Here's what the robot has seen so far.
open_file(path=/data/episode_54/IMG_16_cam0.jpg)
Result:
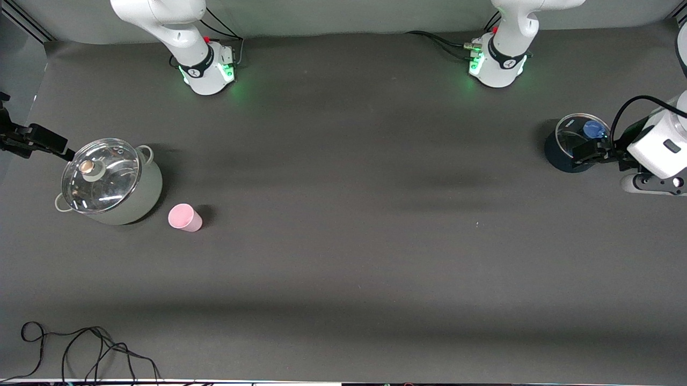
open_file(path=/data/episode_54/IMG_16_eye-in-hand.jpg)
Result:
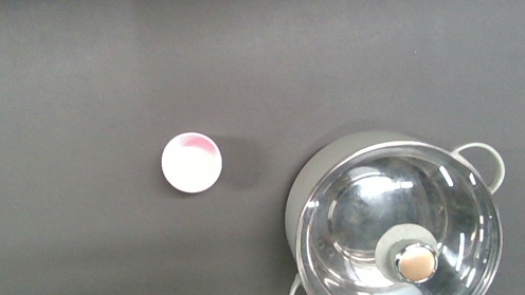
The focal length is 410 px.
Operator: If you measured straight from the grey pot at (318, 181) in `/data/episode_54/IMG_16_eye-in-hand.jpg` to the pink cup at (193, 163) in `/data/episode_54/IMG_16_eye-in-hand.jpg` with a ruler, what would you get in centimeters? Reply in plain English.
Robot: Close to 19 centimeters.
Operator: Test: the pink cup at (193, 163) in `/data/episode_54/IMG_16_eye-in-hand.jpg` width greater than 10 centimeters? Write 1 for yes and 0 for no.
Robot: 0
